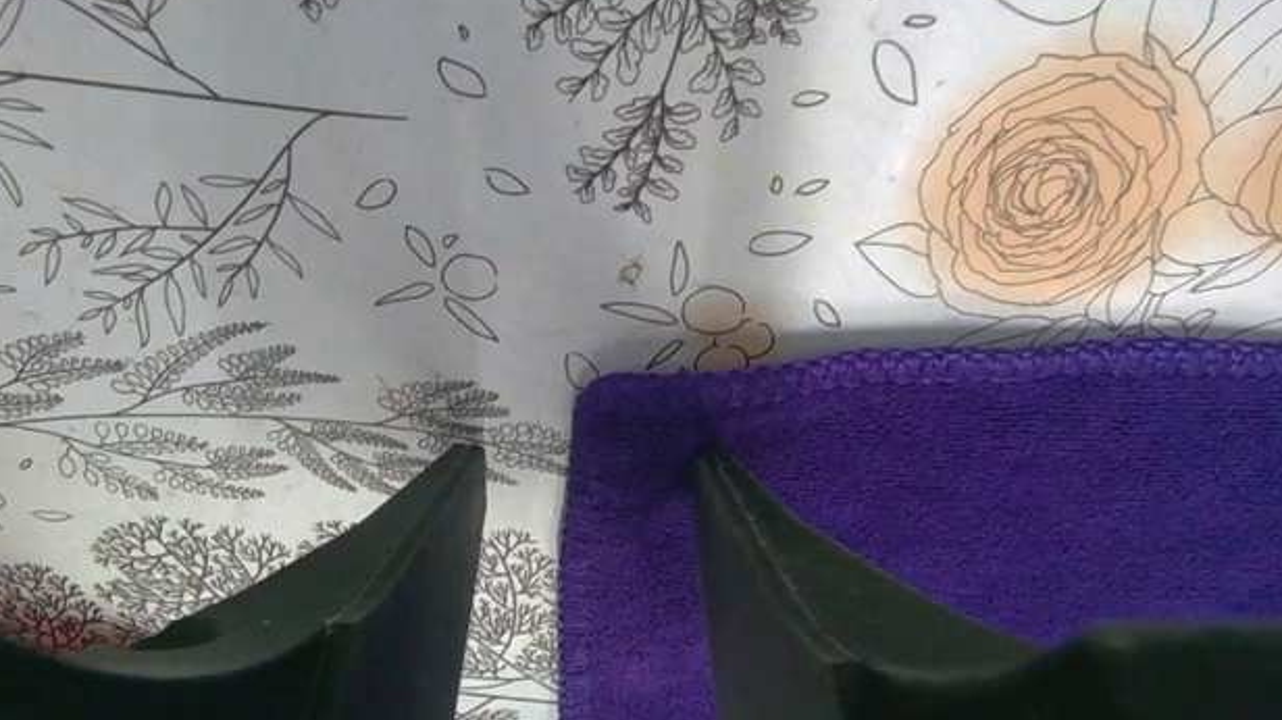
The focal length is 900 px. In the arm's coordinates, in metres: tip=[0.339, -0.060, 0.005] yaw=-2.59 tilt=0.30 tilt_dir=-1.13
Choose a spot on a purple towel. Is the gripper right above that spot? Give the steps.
Purple towel: at (1093, 481)
Going straight down, the gripper lands at: (587, 461)
Offset right in the picture ≈ 0.089 m
Offset up in the picture ≈ -0.006 m
Picture right, in the arm's axes = (cos(yaw), sin(yaw)) = (cos(-2.59), sin(-2.59)) = (-0.852, -0.524)
Picture up, in the arm's axes = (-sin(yaw), cos(yaw)) = (0.524, -0.852)
Move = offset right × picture right + offset up × picture up = 0.089 × (-0.852, -0.524) + (-0.006) × (0.524, -0.852) = (-0.079, -0.042) m
Goal = tip + move = (0.339, -0.060) + (-0.079, -0.042) = (0.260, -0.102) m
Length of the move = √((-0.079)² + (-0.042)²) = 0.089 m
Lined up (within 0.02 m)? 0.089 ≥ 0.02, so no
